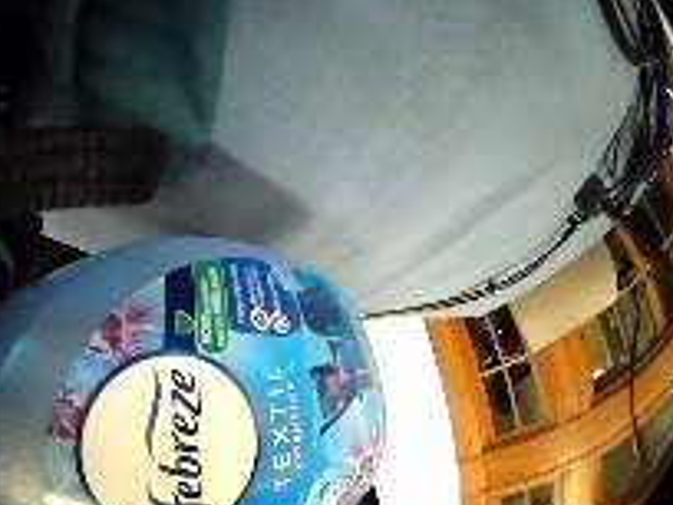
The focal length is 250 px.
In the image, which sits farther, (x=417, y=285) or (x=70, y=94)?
(x=417, y=285)

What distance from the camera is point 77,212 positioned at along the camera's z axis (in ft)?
0.276

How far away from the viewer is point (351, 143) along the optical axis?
0.098m

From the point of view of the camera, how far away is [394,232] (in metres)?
0.151

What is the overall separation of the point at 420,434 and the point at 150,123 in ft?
4.662

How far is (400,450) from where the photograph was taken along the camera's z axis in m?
0.998

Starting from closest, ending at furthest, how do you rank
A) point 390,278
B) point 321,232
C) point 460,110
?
point 460,110
point 321,232
point 390,278

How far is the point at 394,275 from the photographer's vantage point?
0.646 ft

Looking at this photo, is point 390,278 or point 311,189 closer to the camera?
point 311,189

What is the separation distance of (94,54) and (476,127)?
148 mm

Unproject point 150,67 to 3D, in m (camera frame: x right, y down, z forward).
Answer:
(-0.053, -0.058, 0.052)

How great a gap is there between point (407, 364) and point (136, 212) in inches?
50.43

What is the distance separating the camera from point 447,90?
0.086 meters

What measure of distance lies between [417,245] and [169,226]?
0.147 m

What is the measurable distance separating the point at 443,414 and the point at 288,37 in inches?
58.06

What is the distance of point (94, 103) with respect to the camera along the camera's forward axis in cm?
5.1

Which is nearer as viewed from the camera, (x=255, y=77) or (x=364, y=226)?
(x=255, y=77)

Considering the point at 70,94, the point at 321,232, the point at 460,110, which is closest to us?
the point at 70,94

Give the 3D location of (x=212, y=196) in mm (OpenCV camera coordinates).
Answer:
(-54, -25, 102)

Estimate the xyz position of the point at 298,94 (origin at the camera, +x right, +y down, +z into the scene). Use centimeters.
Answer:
(-1.1, -5.4, 7.7)

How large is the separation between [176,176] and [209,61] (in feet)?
0.165

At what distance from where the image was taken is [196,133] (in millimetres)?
76

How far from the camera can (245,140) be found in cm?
8.5
